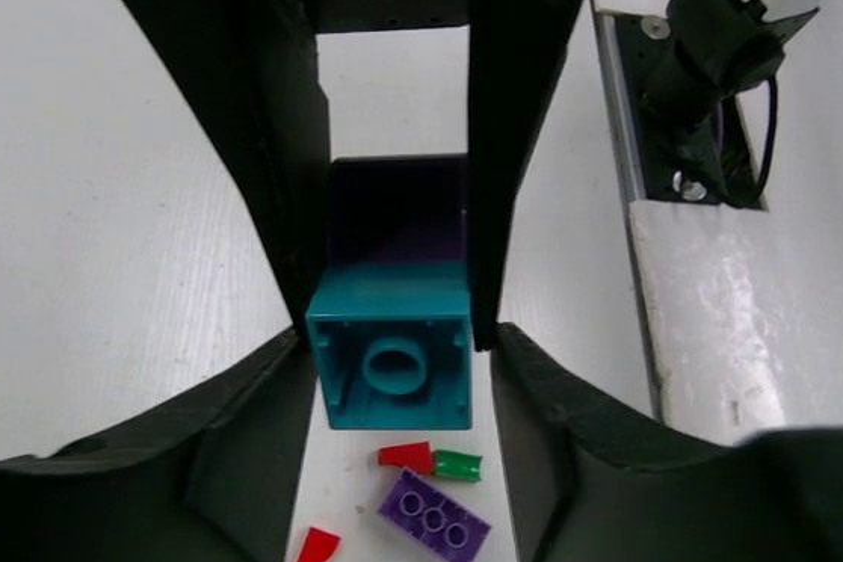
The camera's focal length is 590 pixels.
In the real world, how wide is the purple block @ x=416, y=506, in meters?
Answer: 0.031
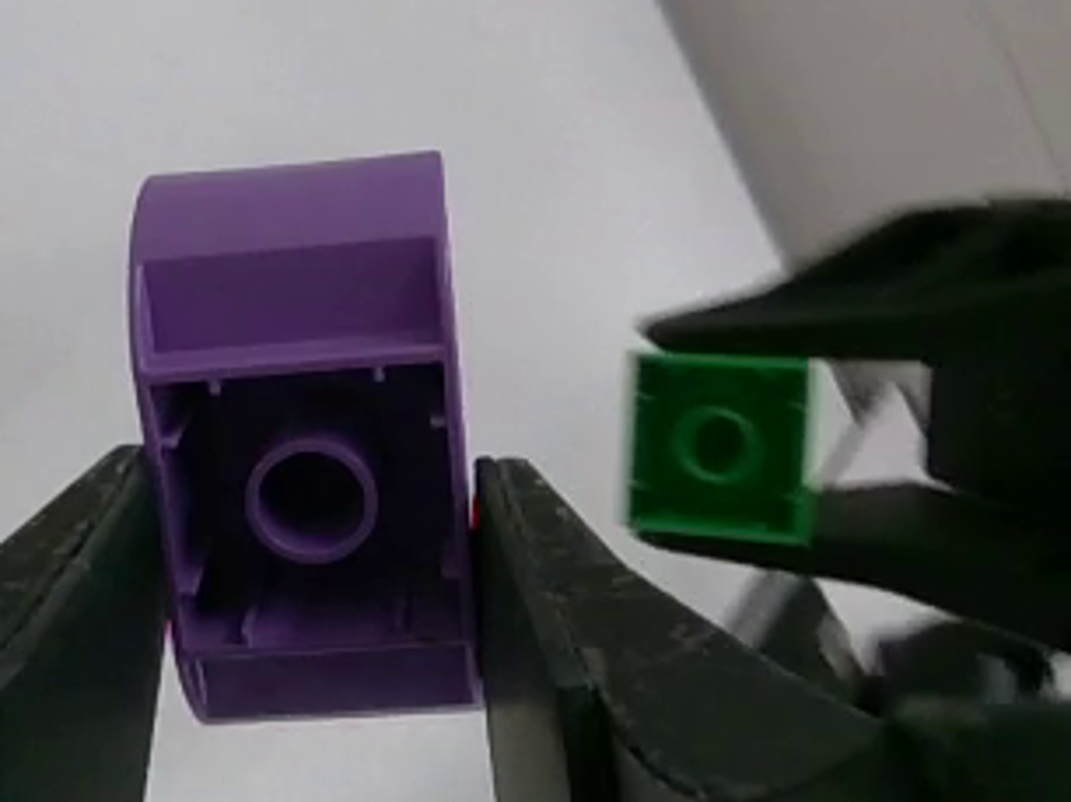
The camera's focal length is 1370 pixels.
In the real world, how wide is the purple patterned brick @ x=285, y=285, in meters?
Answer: 0.032
